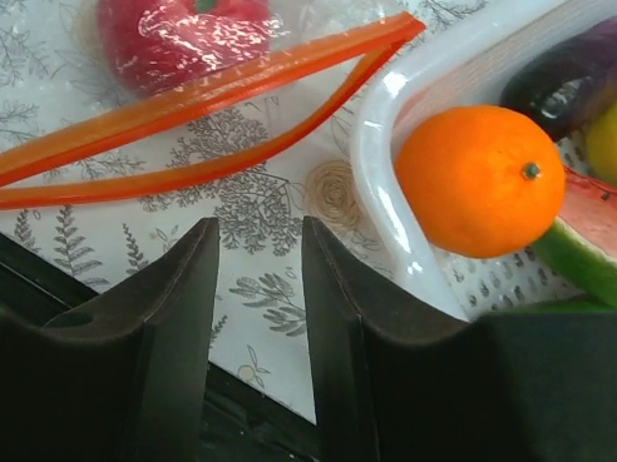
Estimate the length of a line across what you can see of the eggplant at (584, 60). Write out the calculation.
Actual size ≈ 4.2 cm
Endpoints: (568, 38), (613, 100)
Size in the image = √((613 - 568)² + (100 - 38)²) = 77 px
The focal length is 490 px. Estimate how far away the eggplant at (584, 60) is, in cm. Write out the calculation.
Depth = focal length · actual size / size in the image = 490 · 4.2 / 77 = 26.7 cm
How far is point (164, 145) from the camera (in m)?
0.251
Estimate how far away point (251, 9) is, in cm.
20.5
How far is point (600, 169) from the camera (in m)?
0.286
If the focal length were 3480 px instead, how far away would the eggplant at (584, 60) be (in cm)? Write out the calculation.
Depth = focal length · actual size / size in the image = 3480 · 4.2 / 77 = 189.8 cm
